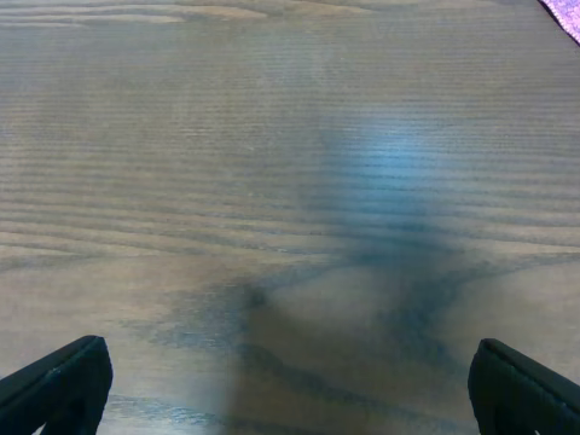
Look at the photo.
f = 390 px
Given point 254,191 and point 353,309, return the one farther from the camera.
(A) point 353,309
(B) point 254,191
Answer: B
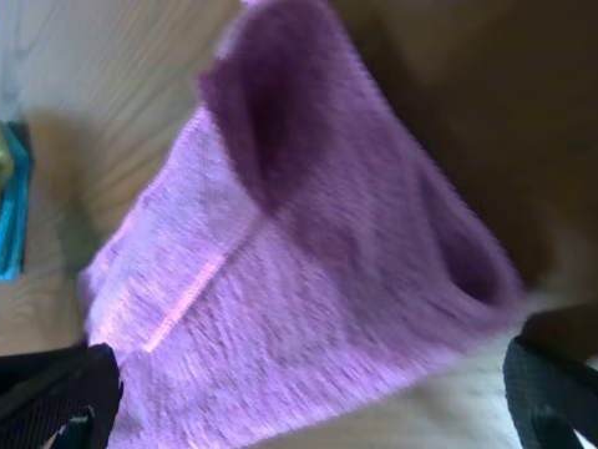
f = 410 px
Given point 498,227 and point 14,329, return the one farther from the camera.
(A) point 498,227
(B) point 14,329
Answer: B
